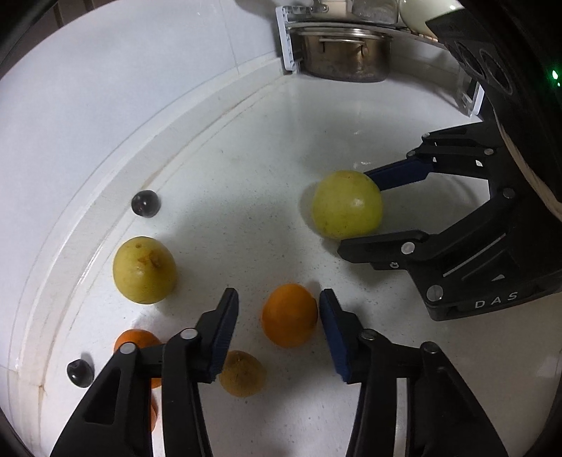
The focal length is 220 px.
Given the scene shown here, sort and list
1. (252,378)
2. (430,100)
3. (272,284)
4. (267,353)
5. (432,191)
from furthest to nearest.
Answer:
(430,100)
(432,191)
(272,284)
(267,353)
(252,378)

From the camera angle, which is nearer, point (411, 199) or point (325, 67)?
point (411, 199)

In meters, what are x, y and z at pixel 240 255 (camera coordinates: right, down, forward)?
(-0.028, 0.012, 0.156)

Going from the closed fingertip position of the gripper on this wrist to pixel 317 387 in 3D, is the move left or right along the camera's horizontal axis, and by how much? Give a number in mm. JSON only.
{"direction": "right", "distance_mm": 22}

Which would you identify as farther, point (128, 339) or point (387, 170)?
point (387, 170)

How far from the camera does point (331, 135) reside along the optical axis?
0.221 m

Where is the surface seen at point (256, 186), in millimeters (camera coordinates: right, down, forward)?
(-21, -47, 191)

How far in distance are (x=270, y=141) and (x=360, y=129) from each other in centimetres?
10.9

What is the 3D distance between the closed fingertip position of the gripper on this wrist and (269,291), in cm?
1.0

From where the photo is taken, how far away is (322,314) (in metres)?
0.109

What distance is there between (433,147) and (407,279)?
0.308 feet

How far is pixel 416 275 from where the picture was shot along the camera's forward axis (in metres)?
0.079

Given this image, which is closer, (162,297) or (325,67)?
(162,297)

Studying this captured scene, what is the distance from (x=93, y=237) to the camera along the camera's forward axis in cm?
17.8

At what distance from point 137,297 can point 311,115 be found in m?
0.278

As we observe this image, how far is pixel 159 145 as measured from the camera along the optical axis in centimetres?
22.1

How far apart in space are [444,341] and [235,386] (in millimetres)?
132

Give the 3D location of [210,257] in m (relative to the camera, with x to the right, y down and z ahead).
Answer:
(-0.052, 0.014, 0.159)

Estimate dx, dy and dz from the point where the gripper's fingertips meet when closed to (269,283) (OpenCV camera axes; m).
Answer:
(-0.006, -0.005, 0.011)

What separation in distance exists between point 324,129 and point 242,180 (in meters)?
0.119

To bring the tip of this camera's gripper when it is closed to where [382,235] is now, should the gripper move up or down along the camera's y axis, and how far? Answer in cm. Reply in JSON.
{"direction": "up", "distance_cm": 3.6}

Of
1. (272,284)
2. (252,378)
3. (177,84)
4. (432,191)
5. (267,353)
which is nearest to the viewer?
(252,378)

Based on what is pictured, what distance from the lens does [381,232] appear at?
0.149m

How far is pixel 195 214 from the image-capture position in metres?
0.185

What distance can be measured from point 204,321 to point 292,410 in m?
0.076

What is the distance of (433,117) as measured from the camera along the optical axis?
23.3 cm

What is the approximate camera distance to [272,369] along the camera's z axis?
11.2 cm
